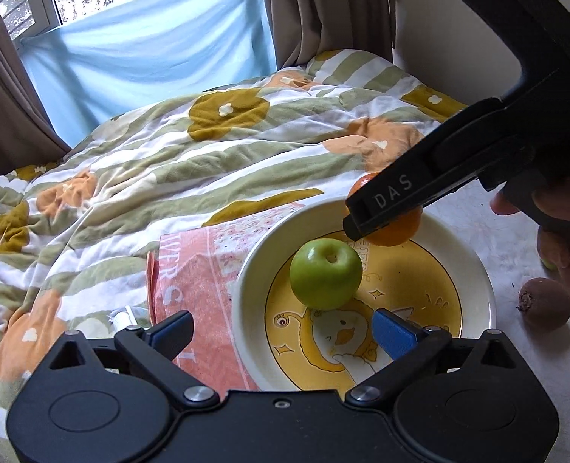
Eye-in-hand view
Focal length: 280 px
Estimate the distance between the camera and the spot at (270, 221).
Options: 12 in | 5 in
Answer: 12 in
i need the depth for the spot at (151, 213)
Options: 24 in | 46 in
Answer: 24 in
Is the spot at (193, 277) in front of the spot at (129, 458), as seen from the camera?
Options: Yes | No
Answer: No
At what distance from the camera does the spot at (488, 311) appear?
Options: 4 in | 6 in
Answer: 6 in
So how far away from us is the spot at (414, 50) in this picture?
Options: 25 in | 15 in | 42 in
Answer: 42 in
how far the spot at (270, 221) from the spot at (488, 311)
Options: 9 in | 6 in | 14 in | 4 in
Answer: 9 in
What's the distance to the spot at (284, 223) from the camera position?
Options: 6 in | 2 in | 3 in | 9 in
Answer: 9 in
